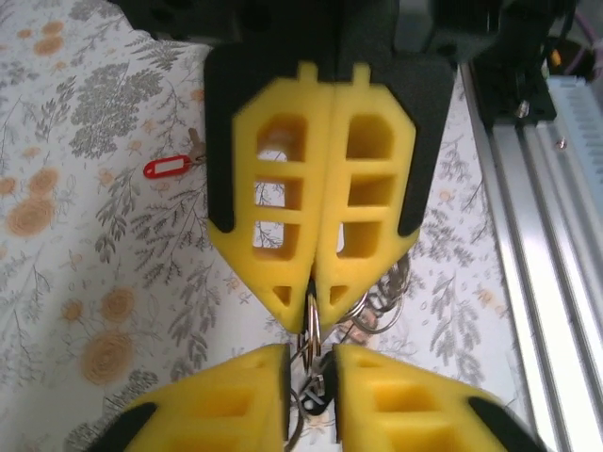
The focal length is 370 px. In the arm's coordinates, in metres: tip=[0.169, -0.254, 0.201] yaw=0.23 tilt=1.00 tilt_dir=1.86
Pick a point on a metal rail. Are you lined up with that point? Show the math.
Metal rail: pixel (537, 235)
Where the gripper would land if lowered vertically: (334, 415)
Gap right in the image ~ 0.179 m
Gap up in the image ~ 0.135 m
Image right, in the arm's axes = (cos(yaw), sin(yaw)) = (cos(0.23), sin(0.23)) = (0.974, 0.228)
Image up, in the arm's axes = (-sin(yaw), cos(yaw)) = (-0.228, 0.974)
Move = gap right * image right + gap up * image up = 0.179 * (0.974, 0.228) + 0.135 * (-0.228, 0.974) = (0.144, 0.172) m
Target = tip + move = (0.169, -0.254) + (0.144, 0.172) = (0.313, -0.082) m
Distance to move = sqrt(0.144**2 + 0.172**2) = 0.224 m
Lined up (within 0.02 m)? 0.224 >= 0.02, so no
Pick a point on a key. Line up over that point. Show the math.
Key: pixel (167, 169)
Where the gripper would land if lowered vertically: (334, 415)
Gap right in the image ~ -0.157 m
Gap up in the image ~ 0.223 m
Image right, in the arm's axes = (cos(yaw), sin(yaw)) = (cos(0.23), sin(0.23)) = (0.974, 0.228)
Image up, in the arm's axes = (-sin(yaw), cos(yaw)) = (-0.228, 0.974)
Move = gap right * image right + gap up * image up = -0.157 * (0.974, 0.228) + 0.223 * (-0.228, 0.974) = (-0.204, 0.181) m
Target = tip + move = (0.169, -0.254) + (-0.204, 0.181) = (-0.035, -0.073) m
Distance to move = sqrt((-0.204)**2 + 0.181**2) = 0.273 m
Lined up already (within 0.02 m)? 0.273 >= 0.02, so no
